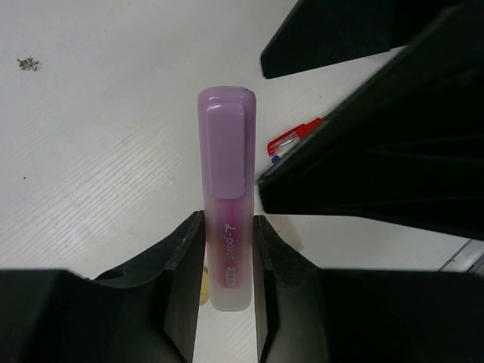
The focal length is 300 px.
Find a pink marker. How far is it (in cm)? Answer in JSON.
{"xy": [225, 107], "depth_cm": 11.0}
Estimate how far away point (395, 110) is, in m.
0.065
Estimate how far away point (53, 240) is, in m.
0.285
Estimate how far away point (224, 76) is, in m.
0.308
